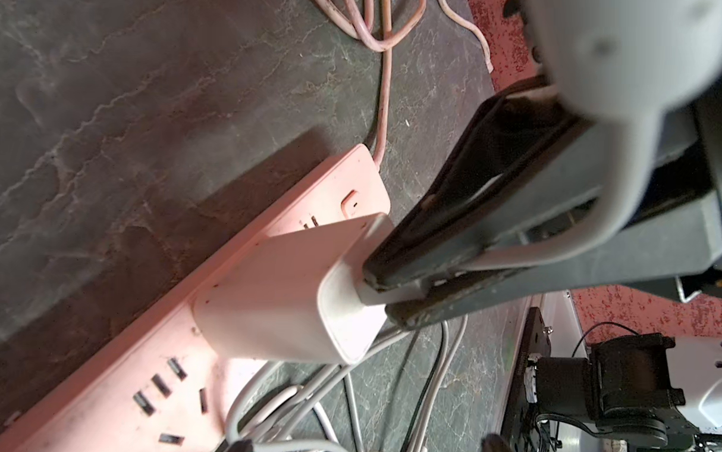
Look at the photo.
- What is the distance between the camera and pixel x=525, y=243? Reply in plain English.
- About 99 millimeters.
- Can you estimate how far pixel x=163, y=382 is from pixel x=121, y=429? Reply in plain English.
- Roughly 15 millimeters.
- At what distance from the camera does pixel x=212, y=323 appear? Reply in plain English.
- Somewhere near 131 millimeters.
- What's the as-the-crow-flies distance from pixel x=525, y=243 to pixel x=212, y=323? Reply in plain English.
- Around 98 millimeters, point to point.
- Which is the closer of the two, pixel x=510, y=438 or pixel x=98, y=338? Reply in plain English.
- Pixel x=98, y=338.
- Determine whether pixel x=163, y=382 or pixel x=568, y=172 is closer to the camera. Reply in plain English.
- Pretty sure it's pixel x=568, y=172.
